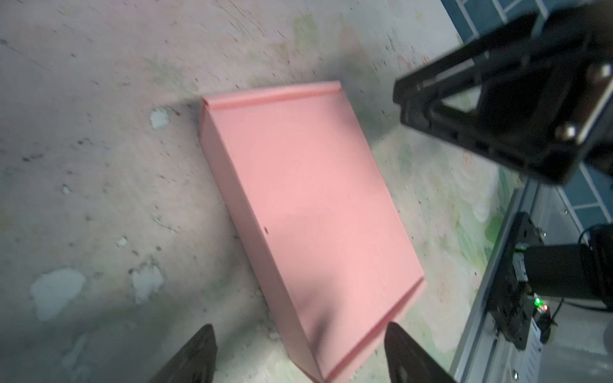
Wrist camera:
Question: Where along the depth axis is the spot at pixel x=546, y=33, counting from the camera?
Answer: 3.4 in

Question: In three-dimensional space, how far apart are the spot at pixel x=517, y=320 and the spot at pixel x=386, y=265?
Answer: 10.2 in

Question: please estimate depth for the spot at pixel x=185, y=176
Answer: 5.4 in

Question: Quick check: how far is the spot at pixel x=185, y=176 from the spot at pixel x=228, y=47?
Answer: 4.3 in

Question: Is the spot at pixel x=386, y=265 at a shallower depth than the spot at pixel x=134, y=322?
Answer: nope

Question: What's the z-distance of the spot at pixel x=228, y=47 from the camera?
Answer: 6.8 in

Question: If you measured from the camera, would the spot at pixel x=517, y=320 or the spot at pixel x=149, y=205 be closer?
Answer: the spot at pixel x=149, y=205

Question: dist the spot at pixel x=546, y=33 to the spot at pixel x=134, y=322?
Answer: 8.7 in

